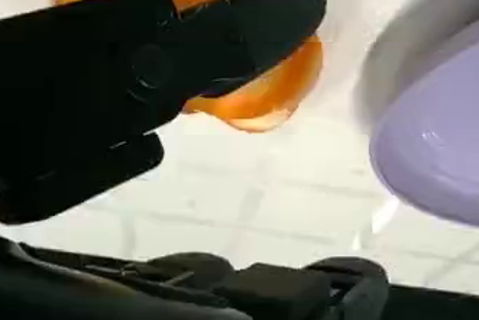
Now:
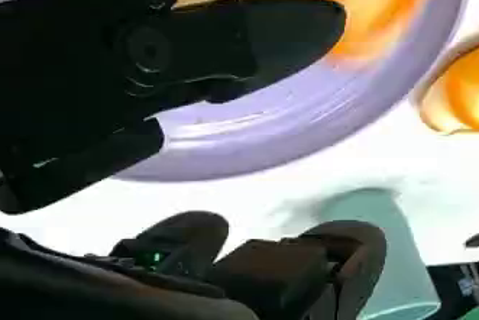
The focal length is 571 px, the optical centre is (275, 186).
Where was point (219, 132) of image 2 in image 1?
out of view
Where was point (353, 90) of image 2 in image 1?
out of view
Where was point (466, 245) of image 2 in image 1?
out of view
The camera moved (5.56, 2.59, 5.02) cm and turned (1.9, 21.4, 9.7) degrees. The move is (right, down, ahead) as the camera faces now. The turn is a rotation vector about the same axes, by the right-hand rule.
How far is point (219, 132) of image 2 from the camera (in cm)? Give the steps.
Match in image 1: out of view, so can't triangulate
Depth by eye ≈ 28.7 cm
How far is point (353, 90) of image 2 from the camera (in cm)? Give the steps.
Match in image 1: out of view, so can't triangulate
Depth by eye ≈ 28.9 cm
